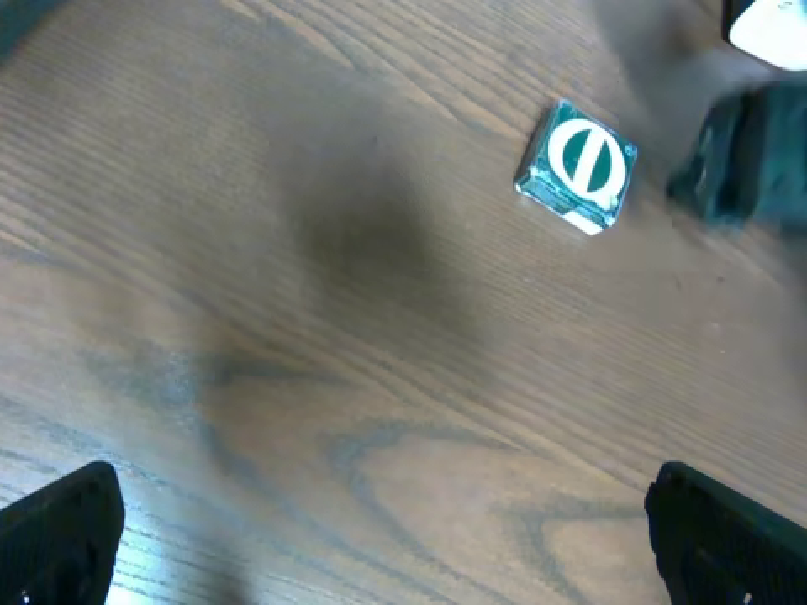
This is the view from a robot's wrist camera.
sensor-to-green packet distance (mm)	334
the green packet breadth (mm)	66
